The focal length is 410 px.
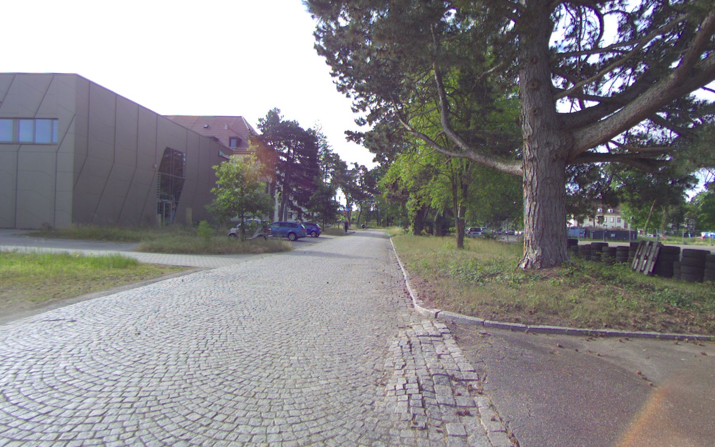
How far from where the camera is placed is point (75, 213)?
26.8 m

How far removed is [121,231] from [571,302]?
72.3 ft

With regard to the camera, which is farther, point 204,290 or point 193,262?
point 193,262

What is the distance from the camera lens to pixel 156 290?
7873 millimetres

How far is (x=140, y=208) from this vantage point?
33.9 m

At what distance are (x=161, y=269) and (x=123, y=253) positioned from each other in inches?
184

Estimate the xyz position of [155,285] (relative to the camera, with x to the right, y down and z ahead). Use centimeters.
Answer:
(-421, 125, 842)

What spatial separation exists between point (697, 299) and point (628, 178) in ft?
26.4

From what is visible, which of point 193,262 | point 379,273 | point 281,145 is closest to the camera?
point 379,273

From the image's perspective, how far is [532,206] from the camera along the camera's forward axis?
31.0ft

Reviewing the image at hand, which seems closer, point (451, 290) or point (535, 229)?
point (451, 290)

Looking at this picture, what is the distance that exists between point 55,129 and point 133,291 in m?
24.9

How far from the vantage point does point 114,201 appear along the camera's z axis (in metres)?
30.7

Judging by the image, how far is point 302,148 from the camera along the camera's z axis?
61028 millimetres

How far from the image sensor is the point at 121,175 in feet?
103

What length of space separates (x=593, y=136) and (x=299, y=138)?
5565cm

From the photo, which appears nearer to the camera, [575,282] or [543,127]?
[575,282]

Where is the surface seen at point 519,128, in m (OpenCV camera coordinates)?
(3.89, -2.19, 9.75)

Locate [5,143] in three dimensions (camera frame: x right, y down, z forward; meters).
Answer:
(-23.13, -5.07, 26.37)

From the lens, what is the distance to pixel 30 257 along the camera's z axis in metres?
11.2

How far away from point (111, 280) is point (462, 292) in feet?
25.4

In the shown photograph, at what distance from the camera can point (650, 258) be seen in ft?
46.1

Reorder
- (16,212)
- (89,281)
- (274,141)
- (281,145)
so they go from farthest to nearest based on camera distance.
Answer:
(281,145)
(274,141)
(16,212)
(89,281)
